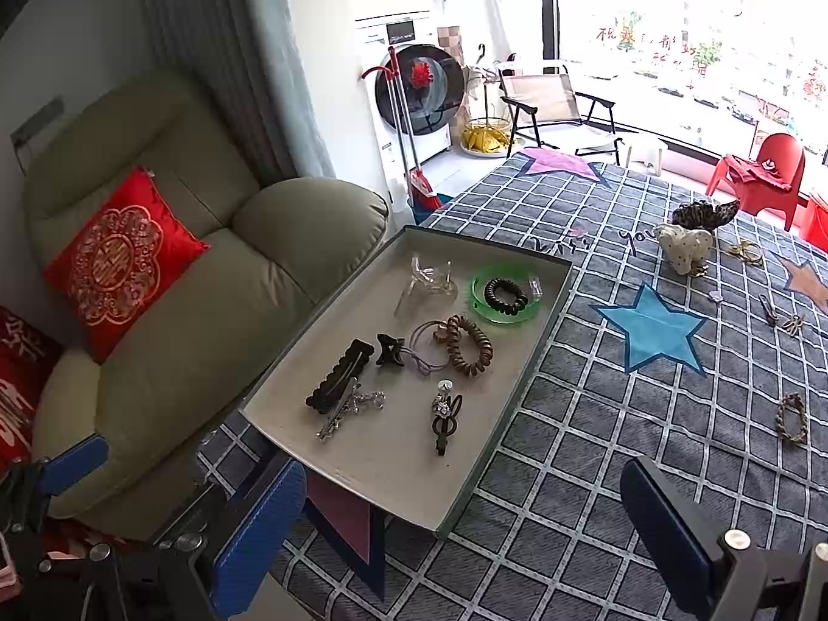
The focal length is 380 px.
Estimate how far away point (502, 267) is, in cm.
39.8
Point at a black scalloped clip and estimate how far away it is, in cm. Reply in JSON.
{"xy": [340, 375], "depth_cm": 34.0}
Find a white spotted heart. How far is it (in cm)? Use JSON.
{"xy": [688, 246], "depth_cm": 37.7}
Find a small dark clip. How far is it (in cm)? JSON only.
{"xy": [768, 310], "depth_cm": 34.6}
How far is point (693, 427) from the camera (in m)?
0.280
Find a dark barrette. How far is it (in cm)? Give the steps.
Pixel: (448, 422)
Opposite edges: (436, 451), (452, 381)
Size in the image = √((452 − 436)² + (451 − 381)²) = 72 px
Physical size ≈ 6.0 cm
Depth = focal length × physical size ÷ size in the image = 380 × 6.0 ÷ 72 = 31.7 cm
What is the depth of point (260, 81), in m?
0.674
